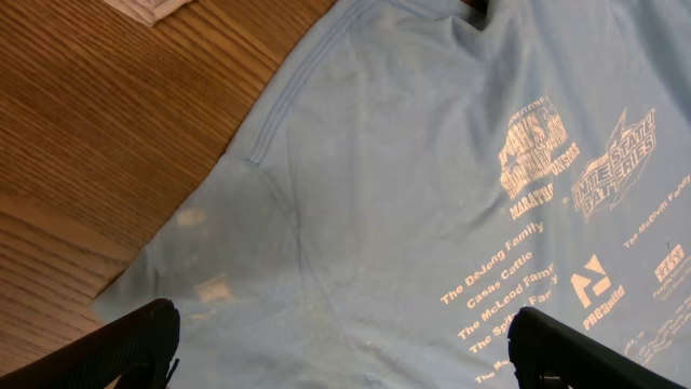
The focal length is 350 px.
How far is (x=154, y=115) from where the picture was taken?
218mm

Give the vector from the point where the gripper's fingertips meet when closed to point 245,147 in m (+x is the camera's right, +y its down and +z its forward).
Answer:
(-0.066, -0.066, 0.140)

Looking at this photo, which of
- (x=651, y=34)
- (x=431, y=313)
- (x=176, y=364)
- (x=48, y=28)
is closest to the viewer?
(x=48, y=28)

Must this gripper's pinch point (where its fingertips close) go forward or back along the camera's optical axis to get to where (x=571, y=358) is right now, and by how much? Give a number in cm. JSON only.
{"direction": "back", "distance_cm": 2.5}

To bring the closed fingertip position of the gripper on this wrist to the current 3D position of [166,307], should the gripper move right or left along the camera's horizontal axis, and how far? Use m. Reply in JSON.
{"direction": "left", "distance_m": 0.046}

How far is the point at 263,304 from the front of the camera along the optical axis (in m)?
0.253

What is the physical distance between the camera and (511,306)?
30.5cm

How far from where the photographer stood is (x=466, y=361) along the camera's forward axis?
0.303 metres

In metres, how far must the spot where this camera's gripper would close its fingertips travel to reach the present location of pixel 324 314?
0.180

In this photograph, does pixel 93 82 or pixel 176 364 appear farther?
pixel 176 364

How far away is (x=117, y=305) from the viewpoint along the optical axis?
0.749ft

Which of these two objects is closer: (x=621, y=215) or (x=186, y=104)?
(x=186, y=104)

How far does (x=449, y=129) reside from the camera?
0.878 feet

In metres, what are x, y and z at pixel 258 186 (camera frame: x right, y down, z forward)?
(-0.060, -0.006, 0.240)

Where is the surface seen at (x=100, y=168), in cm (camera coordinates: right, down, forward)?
(-15.2, -1.7, 21.5)

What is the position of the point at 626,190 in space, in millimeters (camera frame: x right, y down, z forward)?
(264, -4, 326)

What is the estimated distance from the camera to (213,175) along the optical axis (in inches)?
9.15

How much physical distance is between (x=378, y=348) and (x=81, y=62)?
0.925ft

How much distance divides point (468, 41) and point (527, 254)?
7.23 inches

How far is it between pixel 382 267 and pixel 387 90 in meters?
0.132

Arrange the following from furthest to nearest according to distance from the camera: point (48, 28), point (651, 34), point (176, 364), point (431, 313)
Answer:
1. point (651, 34)
2. point (431, 313)
3. point (176, 364)
4. point (48, 28)

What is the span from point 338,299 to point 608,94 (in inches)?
11.54

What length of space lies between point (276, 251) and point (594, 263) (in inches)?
11.65

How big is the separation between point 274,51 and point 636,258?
38.6cm

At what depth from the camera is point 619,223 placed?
32.9 centimetres

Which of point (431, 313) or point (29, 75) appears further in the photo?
point (431, 313)

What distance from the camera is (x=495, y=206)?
288mm
